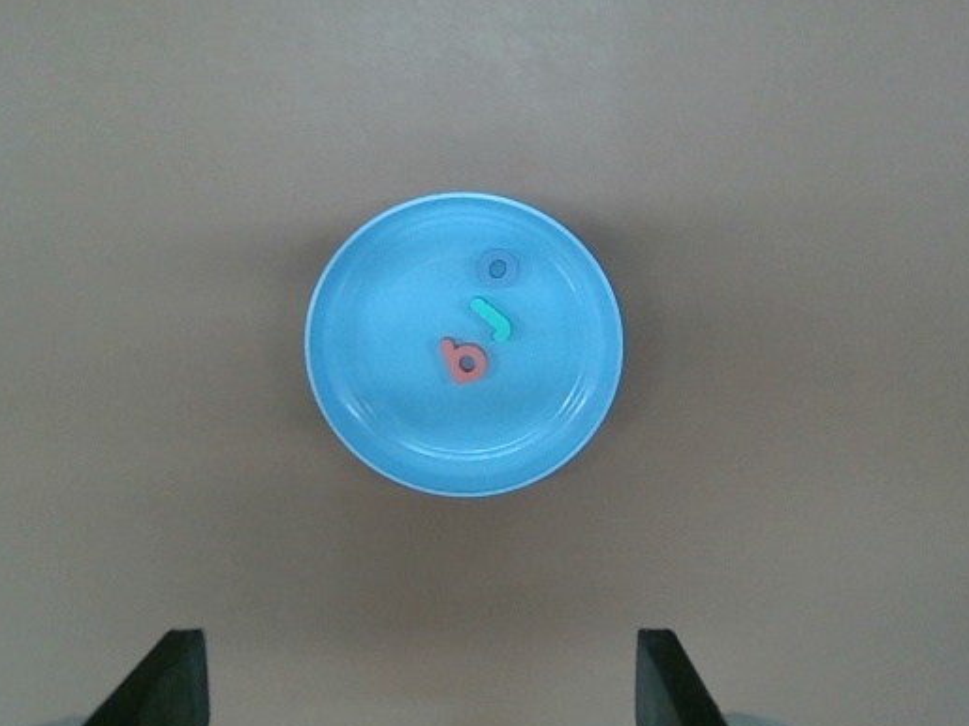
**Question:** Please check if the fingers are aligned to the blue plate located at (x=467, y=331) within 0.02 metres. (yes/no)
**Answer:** No.

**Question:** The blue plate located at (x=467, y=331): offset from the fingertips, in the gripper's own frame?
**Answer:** Right by 0.008 metres, then up by 0.059 metres, then forward by 0.310 metres.

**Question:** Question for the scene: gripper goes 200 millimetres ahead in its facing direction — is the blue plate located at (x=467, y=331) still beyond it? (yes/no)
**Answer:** Yes.

